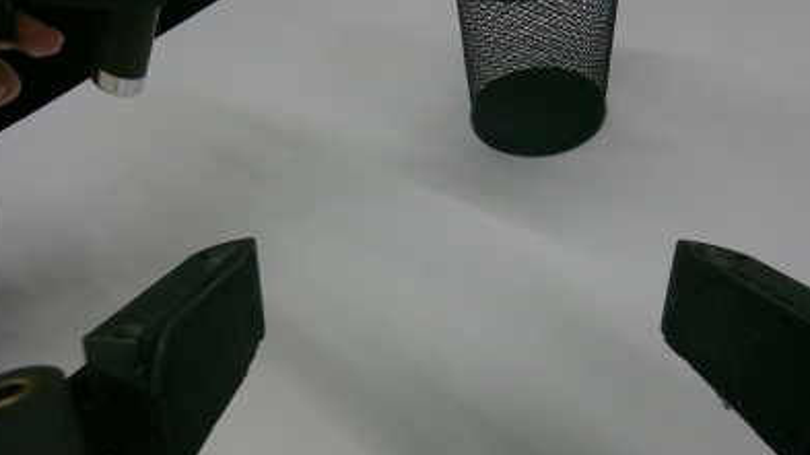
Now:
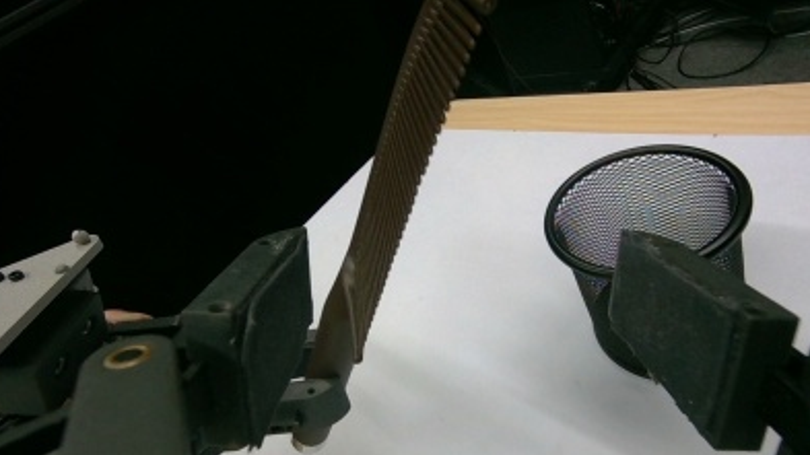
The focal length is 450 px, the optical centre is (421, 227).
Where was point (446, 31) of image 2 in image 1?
moved
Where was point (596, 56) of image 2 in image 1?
out of view
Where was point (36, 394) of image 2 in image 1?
out of view
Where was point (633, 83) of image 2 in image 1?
hidden
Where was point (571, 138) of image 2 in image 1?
out of view
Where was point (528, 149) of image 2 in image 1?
out of view
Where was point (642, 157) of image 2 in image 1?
out of view
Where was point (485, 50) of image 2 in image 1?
out of view
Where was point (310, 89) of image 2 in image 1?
out of view
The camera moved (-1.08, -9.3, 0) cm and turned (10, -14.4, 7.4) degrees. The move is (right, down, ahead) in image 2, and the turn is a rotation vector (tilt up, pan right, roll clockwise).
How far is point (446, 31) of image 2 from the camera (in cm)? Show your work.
Match in image 1: it moved, so can't triangulate
Depth ≈ 10.4 cm
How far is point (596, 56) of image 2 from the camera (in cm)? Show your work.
Match in image 1: out of view, so can't triangulate
Depth ≈ 156.0 cm
